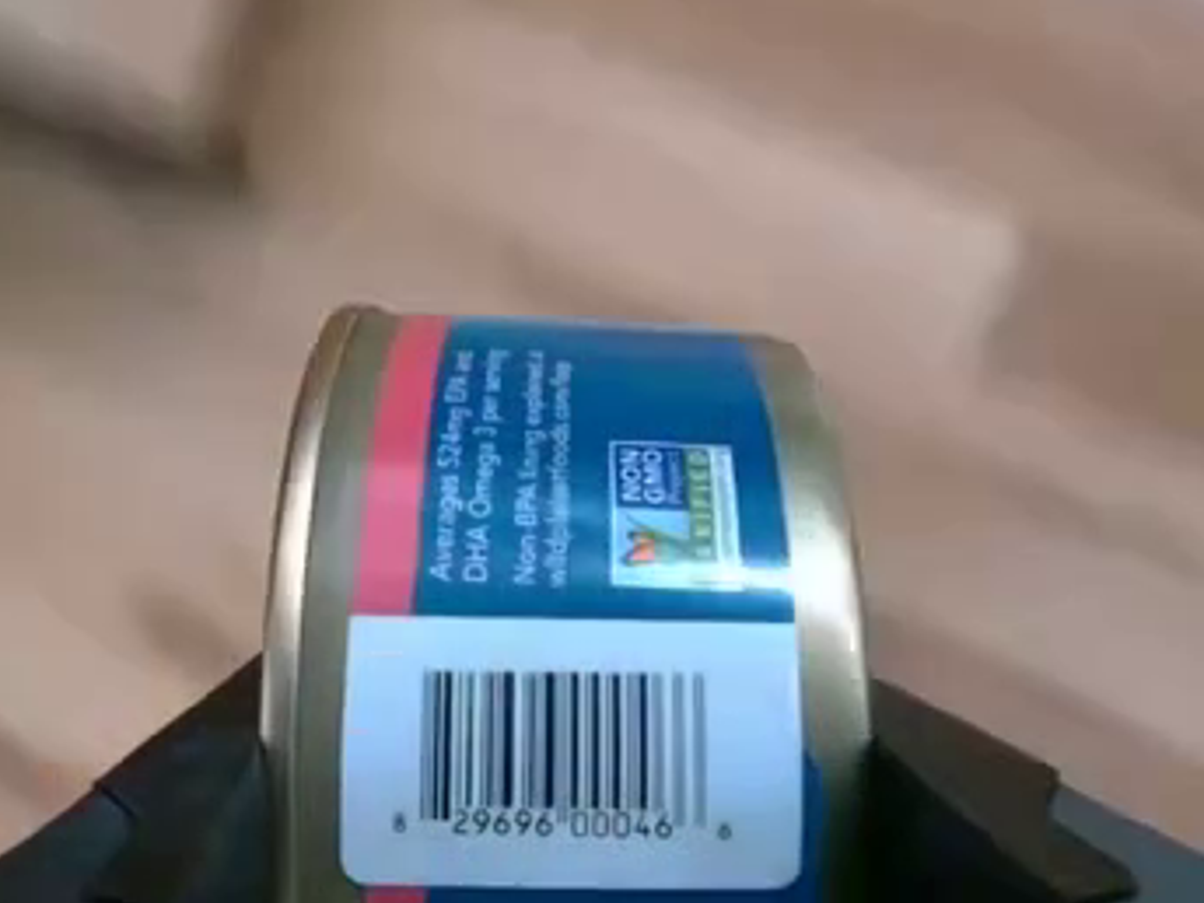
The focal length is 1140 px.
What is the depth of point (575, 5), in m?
0.263
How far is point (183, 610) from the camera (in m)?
0.303
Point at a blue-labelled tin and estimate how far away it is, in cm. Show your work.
Location: (572, 572)
Edges: (260, 712), (861, 755)
Size in the image = sqrt((861 - 260)**2 + (755 - 712)**2) = 603 px
Real size ~ 4.4 cm
Distance = focal length * real size / size in the image = 1140 * 4.4 / 603 = 8.3 cm
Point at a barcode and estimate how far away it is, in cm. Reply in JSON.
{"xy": [554, 757], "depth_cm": 7.9}
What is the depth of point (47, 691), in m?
0.317
